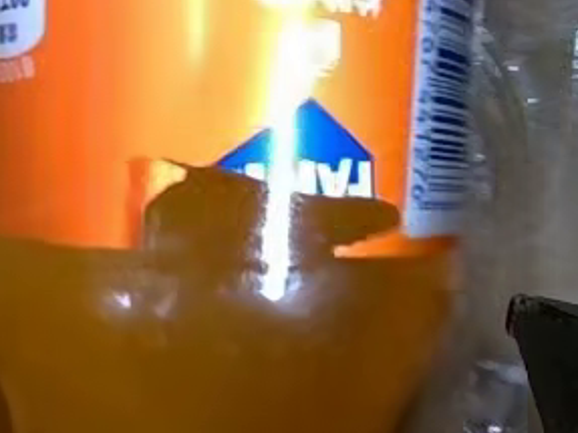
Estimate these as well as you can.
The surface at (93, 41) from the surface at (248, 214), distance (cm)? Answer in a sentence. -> Measured in 3D, the distance from the surface at (93, 41) to the surface at (248, 214) is 2.3 cm.
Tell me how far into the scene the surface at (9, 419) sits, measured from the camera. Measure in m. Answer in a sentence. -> The surface at (9, 419) has a depth from the camera of 0.088 m.
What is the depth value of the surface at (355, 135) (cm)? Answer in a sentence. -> The distance from the camera to the surface at (355, 135) is 8.1 cm.
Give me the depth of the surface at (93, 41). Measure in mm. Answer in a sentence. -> The surface at (93, 41) lies at roughly 77 mm from the camera.
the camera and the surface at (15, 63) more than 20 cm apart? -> No
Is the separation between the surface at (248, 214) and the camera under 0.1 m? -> Yes
